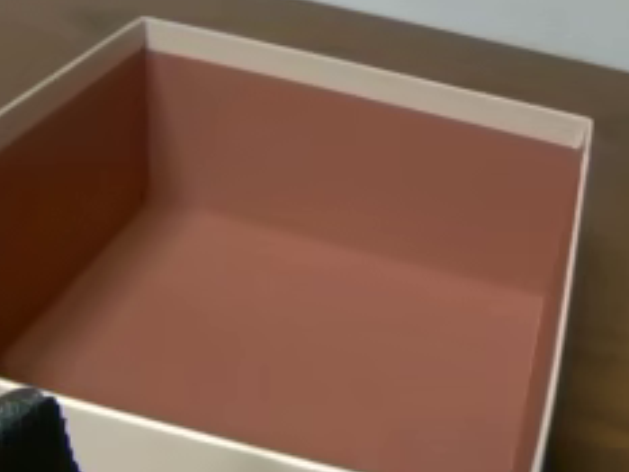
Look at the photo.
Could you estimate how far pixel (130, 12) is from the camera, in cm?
59.0 cm
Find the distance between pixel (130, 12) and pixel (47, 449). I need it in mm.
523 mm
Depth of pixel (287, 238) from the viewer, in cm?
40.4 cm
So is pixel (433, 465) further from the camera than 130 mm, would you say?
yes
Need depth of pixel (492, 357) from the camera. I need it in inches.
13.7 in
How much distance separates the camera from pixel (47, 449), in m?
0.103 m
